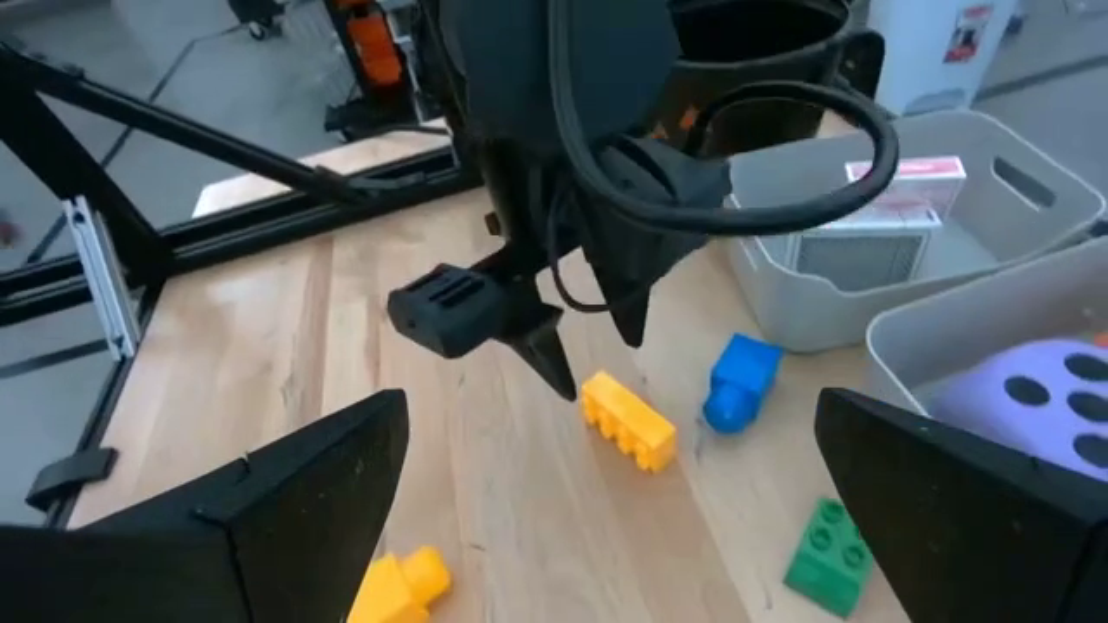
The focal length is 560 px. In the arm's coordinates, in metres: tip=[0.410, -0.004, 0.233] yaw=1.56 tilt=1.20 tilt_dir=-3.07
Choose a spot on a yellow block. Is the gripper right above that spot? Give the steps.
Yellow block: at (405, 582)
Going straight down, the gripper lands: below the image
Offset right in the image ≈ -0.133 m
Offset up in the image ≈ 0.055 m
Image right, in the arm's axes = (cos(yaw), sin(yaw)) = (cos(1.56), sin(1.56)) = (0.011, 1.000)
Image up, in the arm's axes = (-sin(yaw), cos(yaw)) = (-1.000, 0.011)
Move = offset right × image right + offset up × image up = -0.133 × (0.011, 1.000) + 0.055 × (-1.000, 0.011) = (-0.056, -0.132) m
Target = tip + move = (0.410, -0.004) + (-0.056, -0.132) = (0.354, -0.136) m
Distance to move = √((-0.056)² + (-0.132)²) = 0.143 m
Lined up (within 0.02 m)? 0.143 ≥ 0.02, so no
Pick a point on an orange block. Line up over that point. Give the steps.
Orange block: at (629, 423)
Going straight down, the gripper lands: below the image
Offset right in the image ≈ -0.006 m
Offset up in the image ≈ 0.136 m
Image right, in the arm's axes = (cos(yaw), sin(yaw)) = (cos(1.56), sin(1.56)) = (0.011, 1.000)
Image up, in the arm's axes = (-sin(yaw), cos(yaw)) = (-1.000, 0.011)
Move = offset right × image right + offset up × image up = -0.006 × (0.011, 1.000) + 0.136 × (-1.000, 0.011) = (-0.136, -0.005) m
Target = tip + move = (0.410, -0.004) + (-0.136, -0.005) = (0.274, -0.009) m
Distance to move = √((-0.136)² + (-0.005)²) = 0.136 m
Lined up to begin with (within 0.02 m)? 0.136 ≥ 0.02, so no
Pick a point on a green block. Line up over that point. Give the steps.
Green block: at (833, 561)
Going straight down, the gripper lands: below the image
Offset right in the image ≈ 0.084 m
Offset up in the image ≈ 0.053 m
Image right, in the arm's axes = (cos(yaw), sin(yaw)) = (cos(1.56), sin(1.56)) = (0.011, 1.000)
Image up, in the arm's axes = (-sin(yaw), cos(yaw)) = (-1.000, 0.011)
Move = offset right × image right + offset up × image up = 0.084 × (0.011, 1.000) + 0.053 × (-1.000, 0.011) = (-0.052, 0.085) m
Target = tip + move = (0.410, -0.004) + (-0.052, 0.085) = (0.358, 0.081) m
Distance to move = √((-0.052)² + 0.085²) = 0.100 m
Lined up to begin with (within 0.02 m)? 0.100 ≥ 0.02, so no
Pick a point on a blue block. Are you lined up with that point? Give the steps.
Blue block: at (745, 371)
Going straight down, the gripper lands: below the image
Offset right in the image ≈ 0.068 m
Offset up in the image ≈ 0.163 m
Image right, in the arm's axes = (cos(yaw), sin(yaw)) = (cos(1.56), sin(1.56)) = (0.011, 1.000)
Image up, in the arm's axes = (-sin(yaw), cos(yaw)) = (-1.000, 0.011)
Move = offset right × image right + offset up × image up = 0.068 × (0.011, 1.000) + 0.163 × (-1.000, 0.011) = (-0.162, 0.070) m
Target = tip + move = (0.410, -0.004) + (-0.162, 0.070) = (0.248, 0.066) m
Distance to move = √((-0.162)² + 0.070²) = 0.176 m
Lined up (within 0.02 m)? 0.176 ≥ 0.02, so no
